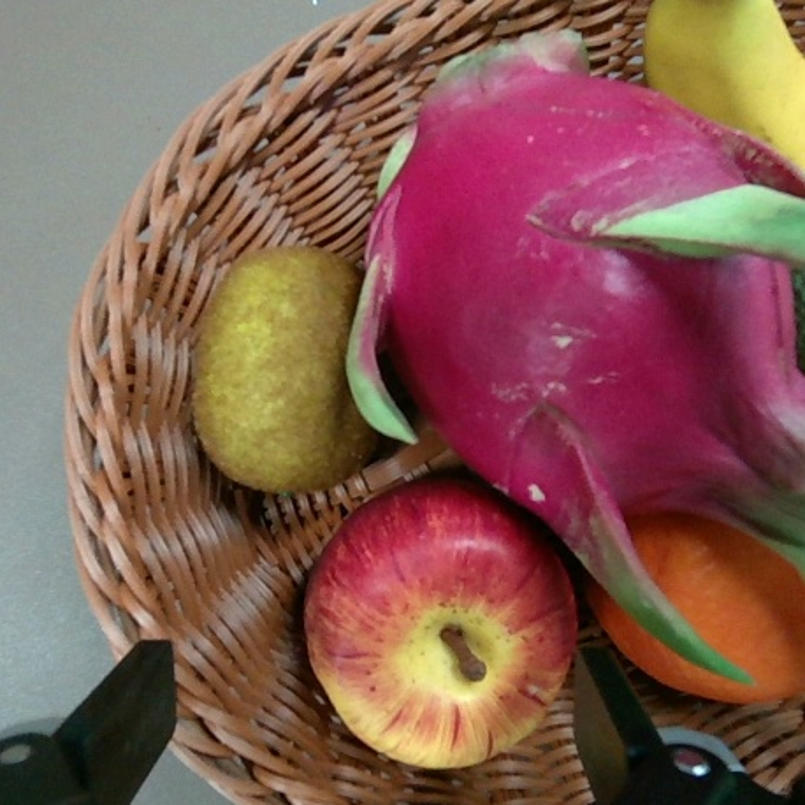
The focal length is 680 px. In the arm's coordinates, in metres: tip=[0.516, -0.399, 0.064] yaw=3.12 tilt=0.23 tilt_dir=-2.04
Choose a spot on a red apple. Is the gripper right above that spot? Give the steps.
Red apple: at (442, 610)
Where the gripper would land: (375, 686)
Gap right in the picture ≈ 0.016 m
Gap up in the picture ≈ 0.018 m
Picture right, in the arm's axes = (cos(yaw), sin(yaw)) = (cos(3.12), sin(3.12)) = (-1.000, 0.022)
Picture up, in the arm's axes = (-sin(yaw), cos(yaw)) = (-0.022, -1.000)
Move = gap right × picture right + gap up × picture up = 0.016 × (-1.000, 0.022) + 0.018 × (-0.022, -1.000) = (-0.016, -0.018) m
New position = tip + move = (0.516, -0.399) + (-0.016, -0.018) = (0.500, -0.417) m
Distance to move = √((-0.016)² + (-0.018)²) = 0.024 m
Lined up (within 0.02 m)? 0.024 ≥ 0.02, so no
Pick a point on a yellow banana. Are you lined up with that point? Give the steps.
Yellow banana: at (723, 57)
Where the gripper would land: (375, 686)
Gap right in the picture ≈ 0.095 m
Gap up in the picture ≈ 0.164 m
Picture right, in the arm's axes = (cos(yaw), sin(yaw)) = (cos(3.12), sin(3.12)) = (-1.000, 0.022)
Picture up, in the arm's axes = (-sin(yaw), cos(yaw)) = (-0.022, -1.000)
Move = gap right × picture right + gap up × picture up = 0.095 × (-1.000, 0.022) + 0.164 × (-0.022, -1.000) = (-0.099, -0.162) m
New position = tip + move = (0.516, -0.399) + (-0.099, -0.162) = (0.417, -0.561) m
Distance to move = √((-0.099)² + (-0.162)²) = 0.190 m
Lined up (within 0.02 m)? 0.190 ≥ 0.02, so no
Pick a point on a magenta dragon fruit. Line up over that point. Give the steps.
Magenta dragon fruit: at (582, 253)
Where the gripper would land: (375, 686)
Gap right in the picture ≈ 0.039 m
Gap up in the picture ≈ 0.091 m
Picture right, in the arm's axes = (cos(yaw), sin(yaw)) = (cos(3.12), sin(3.12)) = (-1.000, 0.022)
Picture up, in the arm's axes = (-sin(yaw), cos(yaw)) = (-0.022, -1.000)
Move = gap right × picture right + gap up × picture up = 0.039 × (-1.000, 0.022) + 0.091 × (-0.022, -1.000) = (-0.041, -0.090) m
New position = tip + move = (0.516, -0.399) + (-0.041, -0.090) = (0.475, -0.489) m
Distance to move = √((-0.041)² + (-0.090)²) = 0.099 m
Lined up before the move (within 0.02 m)? 0.099 ≥ 0.02, so no
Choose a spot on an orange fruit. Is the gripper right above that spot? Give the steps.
Orange fruit: at (739, 593)
Where the gripper would land: (375, 686)
Gap right in the picture ≈ 0.087 m
Gap up in the picture ≈ 0.021 m
Picture right, in the arm's axes = (cos(yaw), sin(yaw)) = (cos(3.12), sin(3.12)) = (-1.000, 0.022)
Picture up, in the arm's axes = (-sin(yaw), cos(yaw)) = (-0.022, -1.000)
Move = gap right × picture right + gap up × picture up = 0.087 × (-1.000, 0.022) + 0.021 × (-0.022, -1.000) = (-0.087, -0.019) m
New position = tip + move = (0.516, -0.399) + (-0.087, -0.019) = (0.429, -0.418) m
Distance to move = √((-0.087)² + (-0.019)²) = 0.089 m
Lined up (within 0.02 m)? 0.089 ≥ 0.02, so no
